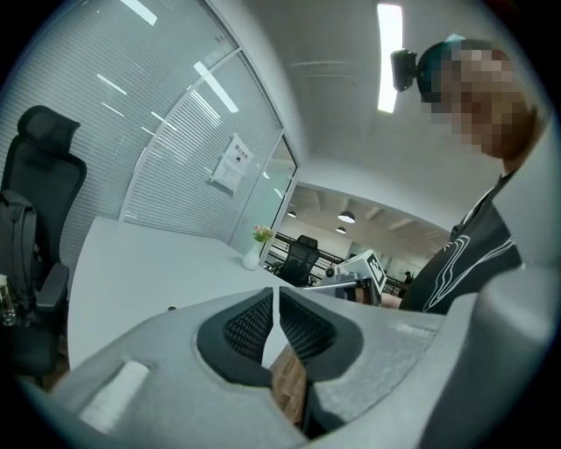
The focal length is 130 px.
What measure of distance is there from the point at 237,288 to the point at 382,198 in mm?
2584

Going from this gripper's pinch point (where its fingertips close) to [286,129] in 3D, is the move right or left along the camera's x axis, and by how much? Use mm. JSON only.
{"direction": "right", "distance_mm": 98}

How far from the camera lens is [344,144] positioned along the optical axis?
2.532 m

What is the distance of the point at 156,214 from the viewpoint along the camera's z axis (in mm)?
731

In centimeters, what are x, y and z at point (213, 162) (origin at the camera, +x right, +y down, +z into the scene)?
(-56.2, -52.0, 101.3)

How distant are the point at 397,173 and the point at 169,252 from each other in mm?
3467

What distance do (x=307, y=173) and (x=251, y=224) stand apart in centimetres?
161.4

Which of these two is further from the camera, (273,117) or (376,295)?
(273,117)

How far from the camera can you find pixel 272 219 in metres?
2.362

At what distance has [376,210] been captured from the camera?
453.7 centimetres

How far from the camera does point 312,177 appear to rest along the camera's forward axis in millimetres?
2521

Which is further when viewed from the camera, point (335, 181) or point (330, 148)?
point (330, 148)

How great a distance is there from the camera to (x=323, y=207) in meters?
5.561

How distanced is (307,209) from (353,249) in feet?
8.641

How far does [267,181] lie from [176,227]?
1324 mm

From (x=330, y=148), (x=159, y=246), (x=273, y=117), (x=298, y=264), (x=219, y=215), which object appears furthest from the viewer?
(x=330, y=148)

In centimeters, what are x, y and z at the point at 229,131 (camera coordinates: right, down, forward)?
(-45.0, -82.8, 102.1)

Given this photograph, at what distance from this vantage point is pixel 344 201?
5257 mm

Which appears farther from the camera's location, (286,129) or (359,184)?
(359,184)

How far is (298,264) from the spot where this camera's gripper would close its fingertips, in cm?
211.2

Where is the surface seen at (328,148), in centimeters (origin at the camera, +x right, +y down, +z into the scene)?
(109.9, -166.1, 262.2)

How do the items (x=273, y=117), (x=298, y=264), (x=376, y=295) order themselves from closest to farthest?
(x=376, y=295), (x=273, y=117), (x=298, y=264)

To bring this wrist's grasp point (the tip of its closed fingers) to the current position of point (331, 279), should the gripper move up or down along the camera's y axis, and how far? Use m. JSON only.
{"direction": "down", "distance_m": 0.056}

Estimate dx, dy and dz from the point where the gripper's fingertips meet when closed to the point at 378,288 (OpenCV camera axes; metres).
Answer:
(0.154, 0.054, 0.063)

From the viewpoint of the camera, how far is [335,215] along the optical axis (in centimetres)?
536.1

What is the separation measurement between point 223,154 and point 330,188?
1.947 m

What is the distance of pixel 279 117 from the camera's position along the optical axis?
4.809 ft
